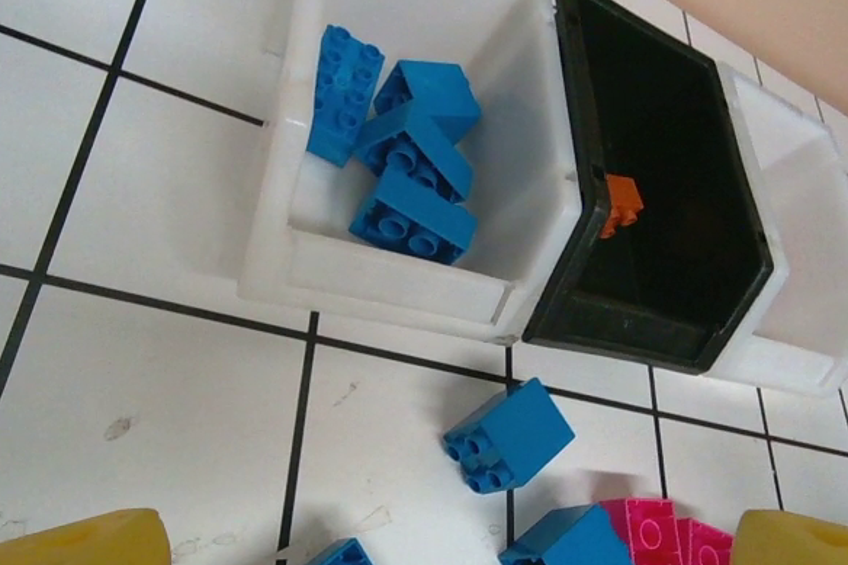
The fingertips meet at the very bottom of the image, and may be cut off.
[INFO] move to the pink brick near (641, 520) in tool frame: right by 9 cm, down by 12 cm and forward by 13 cm
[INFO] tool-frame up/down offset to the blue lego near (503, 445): down by 7 cm
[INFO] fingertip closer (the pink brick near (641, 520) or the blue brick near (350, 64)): the pink brick
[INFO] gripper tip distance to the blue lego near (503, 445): 14 cm
